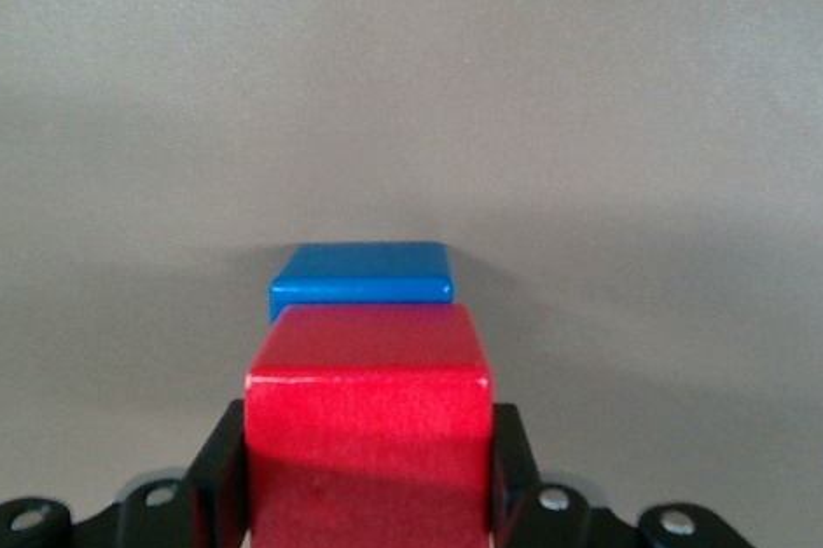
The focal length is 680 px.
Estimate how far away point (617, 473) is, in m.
0.242
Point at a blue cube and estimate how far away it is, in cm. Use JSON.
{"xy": [371, 271], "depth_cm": 19.5}
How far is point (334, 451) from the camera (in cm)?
13.7
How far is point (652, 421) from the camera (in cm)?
23.9
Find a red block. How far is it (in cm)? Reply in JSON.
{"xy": [367, 397], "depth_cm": 13.7}
